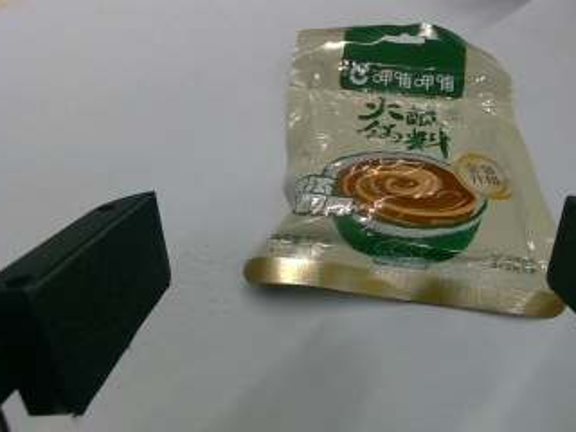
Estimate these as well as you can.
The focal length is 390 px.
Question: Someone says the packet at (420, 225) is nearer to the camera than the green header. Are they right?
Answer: yes

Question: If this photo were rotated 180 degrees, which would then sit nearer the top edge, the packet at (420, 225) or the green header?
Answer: the packet

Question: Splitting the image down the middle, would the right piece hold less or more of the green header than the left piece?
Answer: more

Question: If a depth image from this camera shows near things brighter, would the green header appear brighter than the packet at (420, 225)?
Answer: no

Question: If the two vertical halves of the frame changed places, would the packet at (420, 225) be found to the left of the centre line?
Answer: yes

